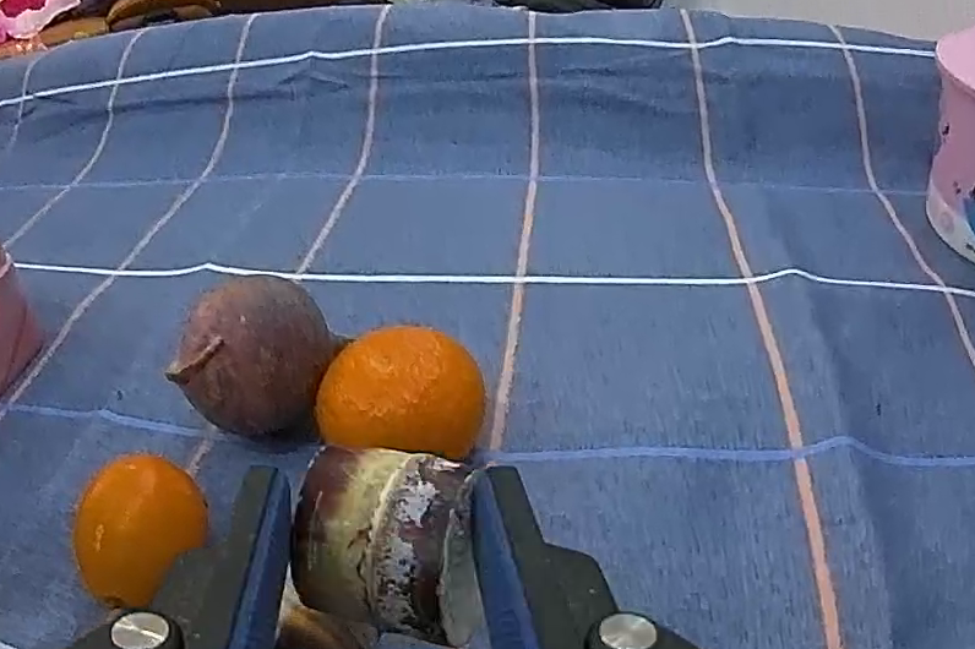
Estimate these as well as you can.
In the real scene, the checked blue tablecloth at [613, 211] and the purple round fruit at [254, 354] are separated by 188 millimetres, point to point.
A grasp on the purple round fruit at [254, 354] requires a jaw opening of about 42 millimetres.
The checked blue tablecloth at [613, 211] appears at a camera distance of 320 millimetres.
